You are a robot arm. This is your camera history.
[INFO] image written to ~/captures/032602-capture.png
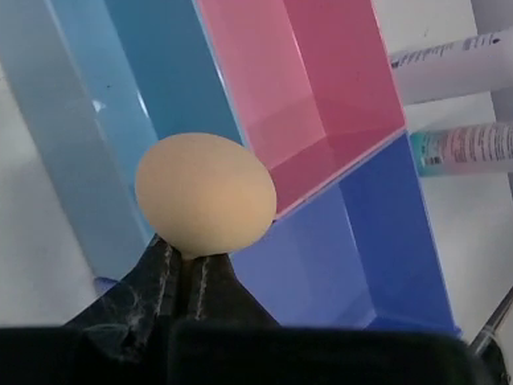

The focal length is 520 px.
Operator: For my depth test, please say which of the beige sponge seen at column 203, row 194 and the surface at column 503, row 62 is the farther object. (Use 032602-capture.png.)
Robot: the surface at column 503, row 62
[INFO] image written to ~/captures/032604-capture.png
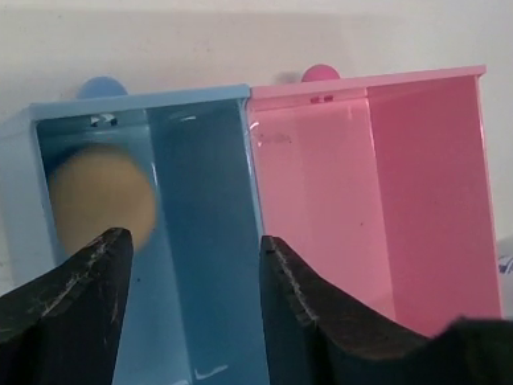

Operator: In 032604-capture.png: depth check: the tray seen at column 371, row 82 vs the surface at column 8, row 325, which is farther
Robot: the tray seen at column 371, row 82
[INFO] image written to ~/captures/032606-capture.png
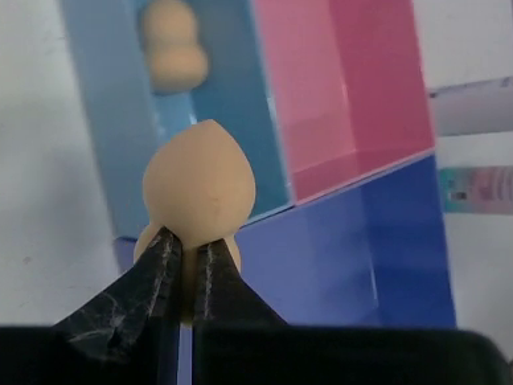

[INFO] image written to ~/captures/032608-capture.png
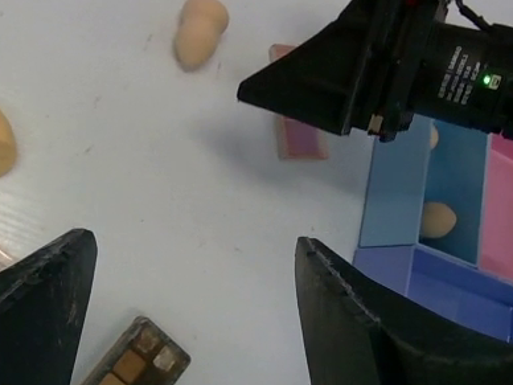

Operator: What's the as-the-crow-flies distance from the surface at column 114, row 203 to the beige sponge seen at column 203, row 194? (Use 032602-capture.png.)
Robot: 4.4in
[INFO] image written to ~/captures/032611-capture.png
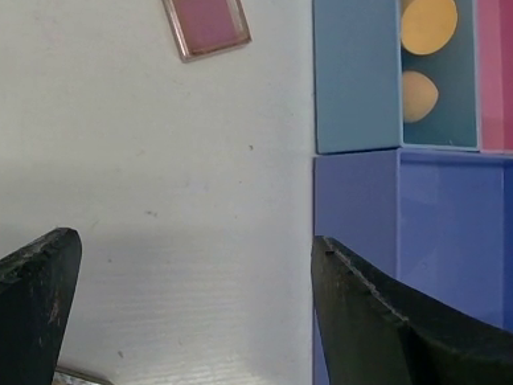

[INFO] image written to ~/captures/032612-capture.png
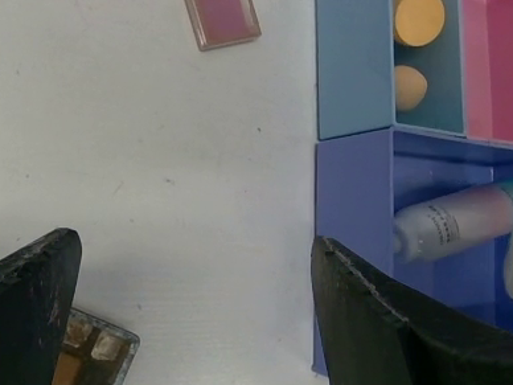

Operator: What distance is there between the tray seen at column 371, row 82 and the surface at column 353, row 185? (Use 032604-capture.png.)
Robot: 4.3in
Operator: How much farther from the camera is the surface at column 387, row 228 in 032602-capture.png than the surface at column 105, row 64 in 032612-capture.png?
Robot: 4.5in
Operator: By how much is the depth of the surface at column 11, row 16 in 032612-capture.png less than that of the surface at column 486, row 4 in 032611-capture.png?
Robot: 7.8in
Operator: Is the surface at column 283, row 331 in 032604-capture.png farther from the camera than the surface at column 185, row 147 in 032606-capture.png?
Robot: no
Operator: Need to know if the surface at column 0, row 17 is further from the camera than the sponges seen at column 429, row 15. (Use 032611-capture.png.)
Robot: no
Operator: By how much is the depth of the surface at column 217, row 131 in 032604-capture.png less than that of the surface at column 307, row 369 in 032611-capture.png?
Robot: 6.2in
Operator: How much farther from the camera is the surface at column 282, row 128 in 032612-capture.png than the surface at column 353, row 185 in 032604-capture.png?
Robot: 2.2in
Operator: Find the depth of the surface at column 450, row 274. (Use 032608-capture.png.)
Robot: 19.4in
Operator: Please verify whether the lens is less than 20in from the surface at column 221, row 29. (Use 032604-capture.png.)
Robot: yes
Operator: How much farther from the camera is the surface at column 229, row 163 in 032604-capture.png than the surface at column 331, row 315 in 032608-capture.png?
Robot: 3.4in
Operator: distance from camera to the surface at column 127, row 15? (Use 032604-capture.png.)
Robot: 9.0in
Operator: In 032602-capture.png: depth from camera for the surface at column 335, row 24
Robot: 14.5in
